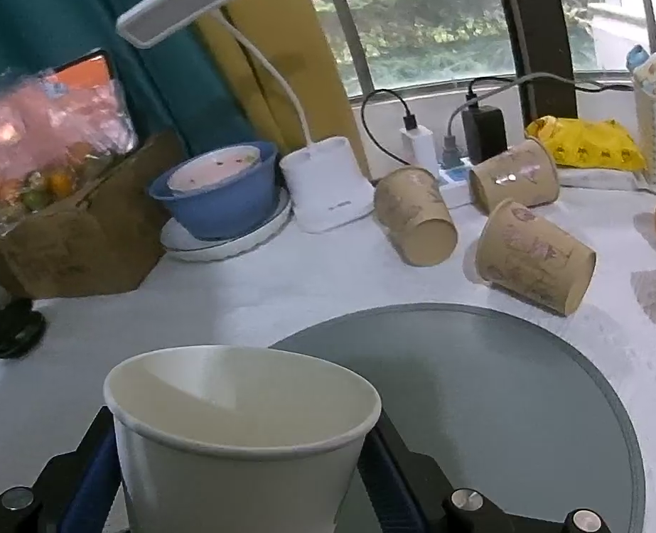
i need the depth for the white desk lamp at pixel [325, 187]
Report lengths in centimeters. 52.6 cm.
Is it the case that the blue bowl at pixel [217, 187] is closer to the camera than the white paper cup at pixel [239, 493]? Nope.
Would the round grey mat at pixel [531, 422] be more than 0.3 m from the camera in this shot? Nope.
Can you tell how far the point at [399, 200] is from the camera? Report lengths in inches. 16.1 in.
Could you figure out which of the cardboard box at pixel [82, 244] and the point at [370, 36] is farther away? The point at [370, 36].
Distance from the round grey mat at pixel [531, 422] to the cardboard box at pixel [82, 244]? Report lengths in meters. 0.478 m.
